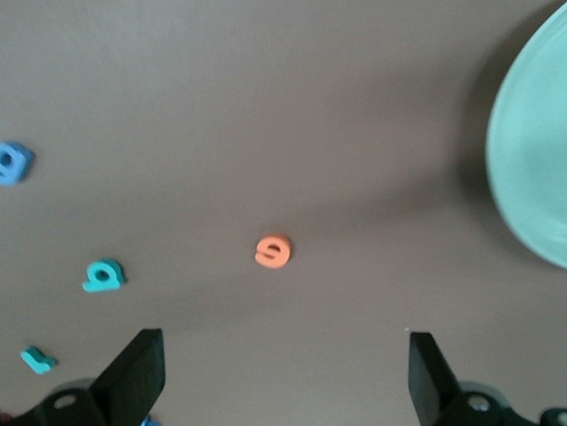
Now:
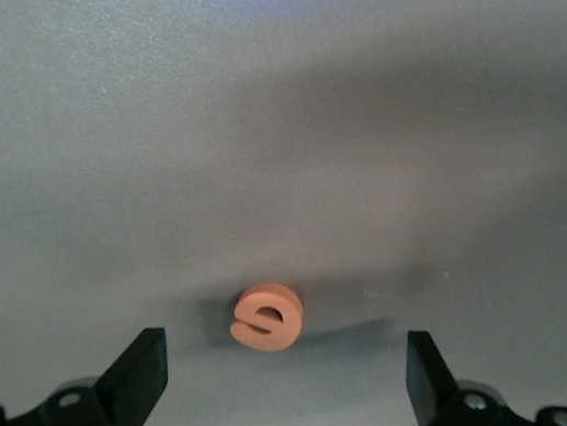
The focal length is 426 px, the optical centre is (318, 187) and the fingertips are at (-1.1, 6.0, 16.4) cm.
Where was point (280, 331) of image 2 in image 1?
[279, 256]
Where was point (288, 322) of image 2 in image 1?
[283, 251]
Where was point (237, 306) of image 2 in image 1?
[258, 245]
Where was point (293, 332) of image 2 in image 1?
[286, 256]
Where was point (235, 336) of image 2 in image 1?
[257, 260]
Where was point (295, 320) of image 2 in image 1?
[286, 251]
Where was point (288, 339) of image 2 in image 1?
[284, 260]
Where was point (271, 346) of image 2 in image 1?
[276, 264]
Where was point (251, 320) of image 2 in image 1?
[265, 251]
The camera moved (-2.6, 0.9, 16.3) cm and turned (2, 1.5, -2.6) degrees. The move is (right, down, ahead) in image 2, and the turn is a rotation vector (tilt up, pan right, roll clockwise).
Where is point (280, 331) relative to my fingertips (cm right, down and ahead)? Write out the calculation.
Same point in image 1: (279, 256)
Lens distortion: small
Without the rotation = (279, 256) rotated by (-2, -1.5, 2.6) degrees = (264, 269)
Shift in y = 269 - 331 = -62 px
Pixels from centre = 269 - 187 = 82 px
Depth = (focal length × move down - pixels from centre × move ahead) / shift = (426 × 0.9 - 82 × 16.3) / (-62) = (383.4 - 1336.6) / (-62) = -953.2 / (-62) = 15.4 cm
Right of the camera = (x - centre x) × depth / focal length = (280 - 318) × 15.4 / 426 = -1.4 cm
Down from the camera = (y - centre y) × depth / focal length = (331 - 187) × 15.4 / 426 = 5.2 cm
From the fingertips = (right, down, depth) - fingertips = (-1.4, 5.2, 15.4) - (-1.1, 6.0, 16.4) = (-0.3, -0.8, -1.0) cm
Between the fingers? yes
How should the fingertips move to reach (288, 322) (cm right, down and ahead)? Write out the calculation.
Same point in image 1: (283, 251)
Lens distortion: small
Without the rotation = (283, 251) rotated by (-2, -1.5, 2.6) degrees = (268, 265)
Shift in y = 265 - 322 = -57 px
Pixels from centre = 265 - 187 = 78 px
Depth = (focal length × move down - pixels from centre × move ahead) / shift = (426 × 0.9 - 78 × 16.3) / (-57) = (383.4 - 1271.4) / (-57) = -888 / (-57) = 15.6 cm
Right of the camera = (x - centre x) × depth / focal length = (288 - 318) × 15.6 / 426 = -1.1 cm
Down from the camera = (y - centre y) × depth / focal length = (322 - 187) × 15.6 / 426 = 4.9 cm
From the fingertips = (right, down, depth) - fingertips = (-1.1, 4.9, 15.6) - (-1.1, 6.0, 16.4) = (0.0, -1.1, -0.8) cm
Between the fingers? maybe
